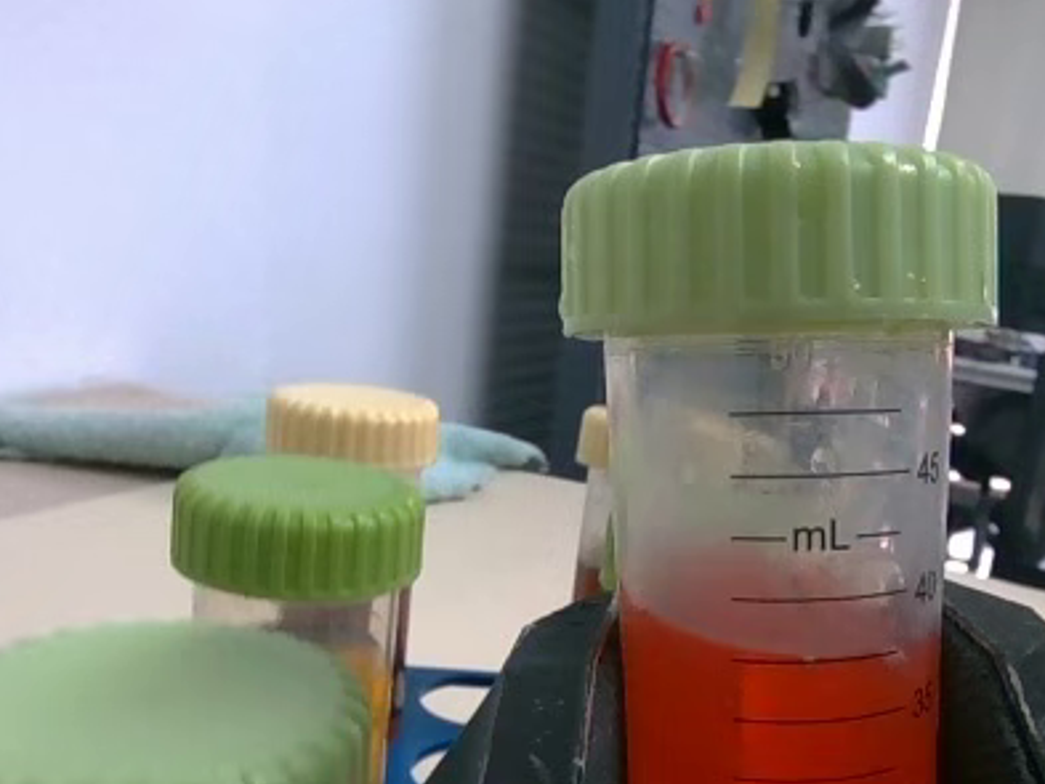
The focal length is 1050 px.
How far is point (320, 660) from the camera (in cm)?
11.0
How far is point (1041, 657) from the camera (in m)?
0.08
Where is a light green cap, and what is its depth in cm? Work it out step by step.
Pixel: (283, 527)
Edges: (175, 521), (422, 535)
Apparent size = √((422 - 175)² + (535 - 521)²) = 247 px
Actual size ≈ 3.5 cm
Depth = focal length · actual size / apparent size = 1050 · 3.5 / 247 = 14.9 cm
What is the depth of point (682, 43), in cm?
115.3
